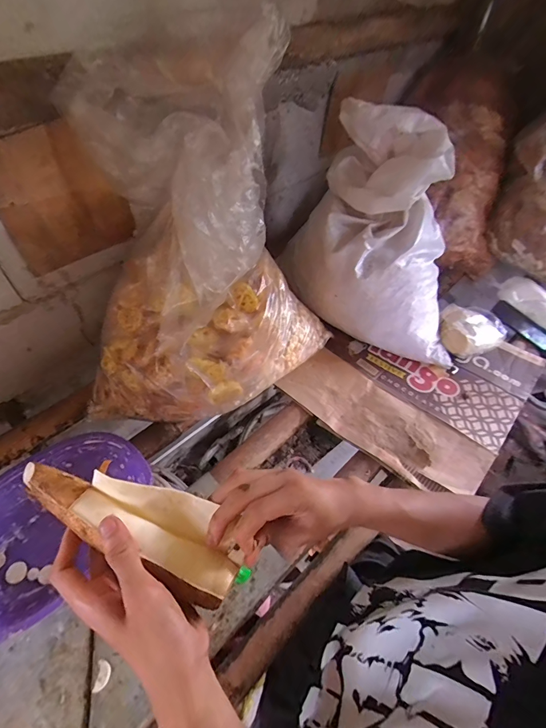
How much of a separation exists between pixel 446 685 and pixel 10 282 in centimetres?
75.4

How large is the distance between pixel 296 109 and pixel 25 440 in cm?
89.1

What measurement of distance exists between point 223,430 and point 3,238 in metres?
1.271

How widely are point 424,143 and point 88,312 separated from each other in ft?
2.476

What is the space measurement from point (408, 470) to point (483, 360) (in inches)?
14.36

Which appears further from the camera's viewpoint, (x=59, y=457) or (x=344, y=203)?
(x=344, y=203)

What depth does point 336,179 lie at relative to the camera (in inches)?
30.25

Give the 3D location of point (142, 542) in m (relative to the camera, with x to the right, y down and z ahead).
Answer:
(-0.104, 0.143, 0.290)

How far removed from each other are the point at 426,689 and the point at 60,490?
1.007ft

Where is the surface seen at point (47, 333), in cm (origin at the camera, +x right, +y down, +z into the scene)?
(-45.9, -6.1, 73.7)

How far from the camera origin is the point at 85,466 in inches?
24.78

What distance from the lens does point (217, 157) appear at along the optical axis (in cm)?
46.8

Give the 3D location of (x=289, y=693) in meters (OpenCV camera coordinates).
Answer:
(0.021, 0.400, 0.439)

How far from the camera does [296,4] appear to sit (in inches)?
24.66

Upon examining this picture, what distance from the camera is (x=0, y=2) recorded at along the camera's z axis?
0.394m

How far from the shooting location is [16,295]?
0.631m

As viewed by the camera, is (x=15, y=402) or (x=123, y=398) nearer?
(x=123, y=398)

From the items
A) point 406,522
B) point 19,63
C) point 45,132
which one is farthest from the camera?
point 45,132

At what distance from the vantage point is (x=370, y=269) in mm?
716

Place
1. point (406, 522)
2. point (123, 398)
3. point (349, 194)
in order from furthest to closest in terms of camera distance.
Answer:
point (349, 194)
point (123, 398)
point (406, 522)

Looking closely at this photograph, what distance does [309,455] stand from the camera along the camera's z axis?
5.576 feet

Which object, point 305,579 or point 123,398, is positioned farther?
point 123,398

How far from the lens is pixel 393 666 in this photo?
299 millimetres
